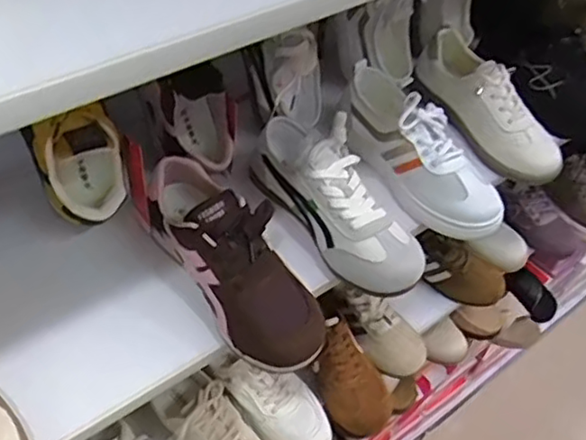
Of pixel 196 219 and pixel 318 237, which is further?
pixel 318 237

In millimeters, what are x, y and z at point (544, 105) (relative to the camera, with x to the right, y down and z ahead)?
(354, -161, 882)

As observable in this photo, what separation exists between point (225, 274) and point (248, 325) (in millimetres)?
50

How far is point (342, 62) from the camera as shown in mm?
881

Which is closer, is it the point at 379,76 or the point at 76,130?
the point at 76,130

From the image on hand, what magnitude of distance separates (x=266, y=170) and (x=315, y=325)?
0.685ft

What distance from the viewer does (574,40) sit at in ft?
2.852

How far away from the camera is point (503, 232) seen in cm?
110.3

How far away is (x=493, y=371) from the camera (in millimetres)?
1824

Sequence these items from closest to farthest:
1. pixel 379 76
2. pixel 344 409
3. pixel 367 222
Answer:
pixel 367 222 < pixel 379 76 < pixel 344 409

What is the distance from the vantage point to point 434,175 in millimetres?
687

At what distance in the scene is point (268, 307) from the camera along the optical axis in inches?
21.92

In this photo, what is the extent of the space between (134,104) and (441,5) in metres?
0.448

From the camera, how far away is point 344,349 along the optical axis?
886 millimetres

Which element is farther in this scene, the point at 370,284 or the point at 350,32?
the point at 350,32

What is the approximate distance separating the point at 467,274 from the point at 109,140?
64.6 centimetres

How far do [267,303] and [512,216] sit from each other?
730 millimetres

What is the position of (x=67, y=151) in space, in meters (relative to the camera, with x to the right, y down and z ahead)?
(-0.203, -0.062, 0.563)

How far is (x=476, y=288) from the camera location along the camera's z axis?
40.50 inches

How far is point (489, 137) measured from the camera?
788mm

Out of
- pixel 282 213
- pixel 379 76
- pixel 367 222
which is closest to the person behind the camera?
pixel 367 222

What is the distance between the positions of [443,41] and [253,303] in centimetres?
47.9

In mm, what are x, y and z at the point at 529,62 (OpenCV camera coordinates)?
(335, -223, 887)
